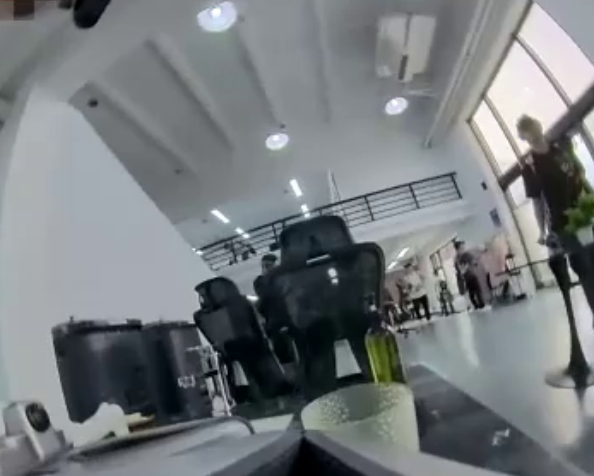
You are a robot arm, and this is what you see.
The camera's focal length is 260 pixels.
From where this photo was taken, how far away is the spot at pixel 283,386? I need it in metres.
1.211
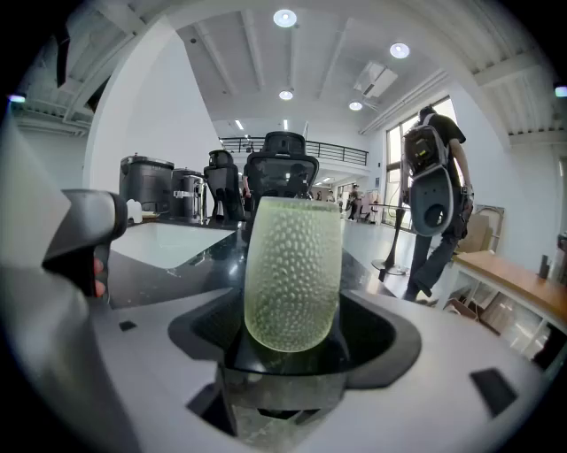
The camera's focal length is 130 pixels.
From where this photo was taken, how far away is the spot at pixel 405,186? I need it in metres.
0.994
